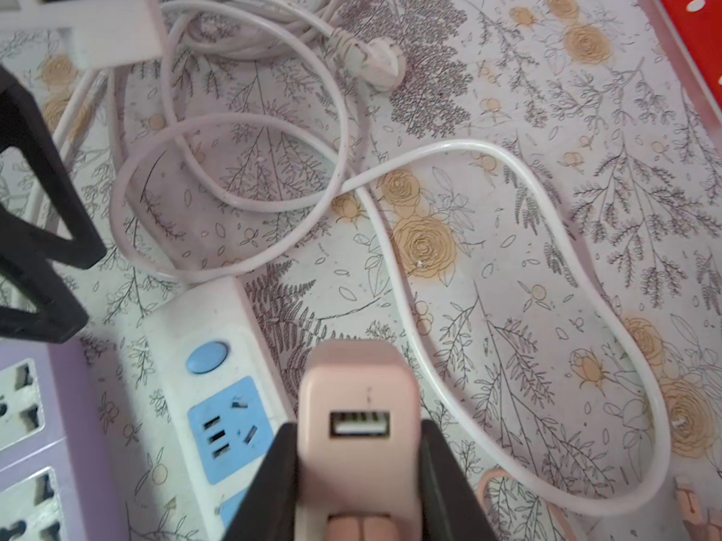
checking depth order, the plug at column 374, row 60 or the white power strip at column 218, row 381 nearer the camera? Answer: The white power strip, it seems.
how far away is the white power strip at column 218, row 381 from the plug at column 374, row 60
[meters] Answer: Just about 0.209m.
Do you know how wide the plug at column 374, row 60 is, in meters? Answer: Roughly 0.031m.
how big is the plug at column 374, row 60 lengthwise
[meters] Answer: Estimated 0.056m.
